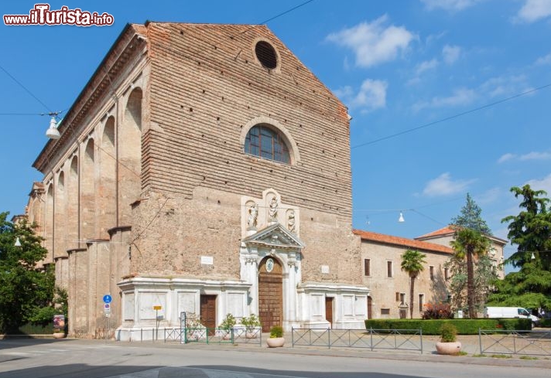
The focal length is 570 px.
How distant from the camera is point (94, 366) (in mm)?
14992

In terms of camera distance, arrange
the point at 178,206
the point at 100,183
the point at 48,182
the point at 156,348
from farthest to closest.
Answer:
the point at 48,182 → the point at 100,183 → the point at 178,206 → the point at 156,348

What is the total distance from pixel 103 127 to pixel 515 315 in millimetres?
33793

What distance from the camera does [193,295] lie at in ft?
88.3

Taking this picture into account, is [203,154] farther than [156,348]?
Yes

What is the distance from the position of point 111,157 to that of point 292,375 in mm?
24833

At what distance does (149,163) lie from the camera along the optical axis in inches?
1052

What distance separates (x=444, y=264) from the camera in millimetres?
51533

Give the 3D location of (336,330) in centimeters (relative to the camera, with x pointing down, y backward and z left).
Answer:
(712, -2853, -305)

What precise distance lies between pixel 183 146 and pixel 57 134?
26.6ft

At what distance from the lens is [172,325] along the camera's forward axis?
26.0m

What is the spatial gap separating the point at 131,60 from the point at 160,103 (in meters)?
3.96

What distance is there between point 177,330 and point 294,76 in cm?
1840

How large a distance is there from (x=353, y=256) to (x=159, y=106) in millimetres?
16696

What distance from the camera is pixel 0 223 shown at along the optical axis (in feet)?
133

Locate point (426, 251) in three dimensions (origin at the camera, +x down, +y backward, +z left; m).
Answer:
(5.47, -49.54, -13.13)

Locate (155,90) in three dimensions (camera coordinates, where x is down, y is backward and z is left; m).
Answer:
(-4.82, -27.64, 5.85)

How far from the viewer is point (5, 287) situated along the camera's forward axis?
36.0 meters

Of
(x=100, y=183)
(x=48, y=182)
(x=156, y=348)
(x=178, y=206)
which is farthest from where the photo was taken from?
(x=48, y=182)

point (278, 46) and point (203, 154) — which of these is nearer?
point (203, 154)

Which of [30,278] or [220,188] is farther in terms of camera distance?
[30,278]

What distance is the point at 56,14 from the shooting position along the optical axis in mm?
20144

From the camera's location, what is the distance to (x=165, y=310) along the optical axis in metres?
26.1
